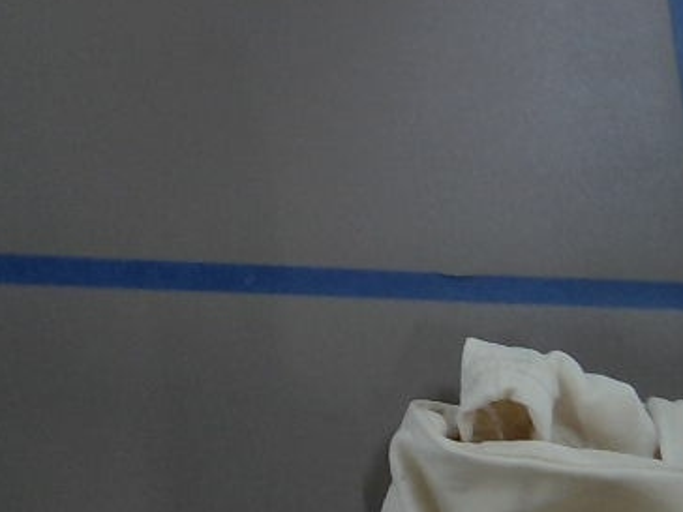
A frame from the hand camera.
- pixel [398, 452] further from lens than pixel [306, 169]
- No.
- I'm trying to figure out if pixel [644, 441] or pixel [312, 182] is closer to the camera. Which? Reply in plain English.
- Between pixel [644, 441] and pixel [312, 182], the one that comes first in depth is pixel [644, 441].
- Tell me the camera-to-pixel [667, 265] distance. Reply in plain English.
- In this image, the depth of pixel [667, 265] is roughly 30.6 centimetres.
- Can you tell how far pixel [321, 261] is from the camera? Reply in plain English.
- Pixel [321, 261] has a depth from the camera of 29.9 centimetres.
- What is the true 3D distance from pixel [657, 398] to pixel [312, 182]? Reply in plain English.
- distance from pixel [657, 398] to pixel [312, 182] is roughly 13.6 centimetres
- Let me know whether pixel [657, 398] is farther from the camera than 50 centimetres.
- No.
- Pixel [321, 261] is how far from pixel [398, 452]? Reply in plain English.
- A string stretched from pixel [398, 452] to pixel [321, 261] would measure 7.1 centimetres.
